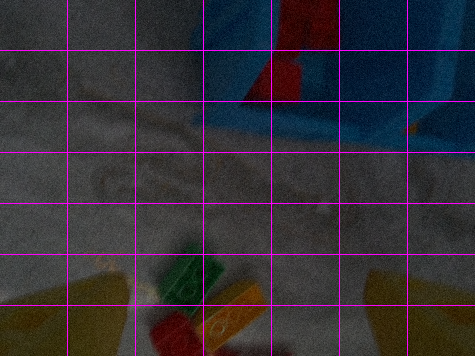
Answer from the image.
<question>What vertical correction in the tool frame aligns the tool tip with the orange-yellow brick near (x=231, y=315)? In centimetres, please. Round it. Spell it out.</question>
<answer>Fifteen centimetres down</answer>
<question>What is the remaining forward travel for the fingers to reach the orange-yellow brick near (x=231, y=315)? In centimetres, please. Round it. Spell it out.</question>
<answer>Eleven centimetres</answer>
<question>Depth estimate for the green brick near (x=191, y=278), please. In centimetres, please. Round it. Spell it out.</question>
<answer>Twenty-three centimetres</answer>
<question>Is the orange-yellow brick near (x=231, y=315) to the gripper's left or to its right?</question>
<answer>Left</answer>
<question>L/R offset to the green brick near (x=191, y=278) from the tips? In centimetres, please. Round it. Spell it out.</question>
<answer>Four centimetres to the left</answer>
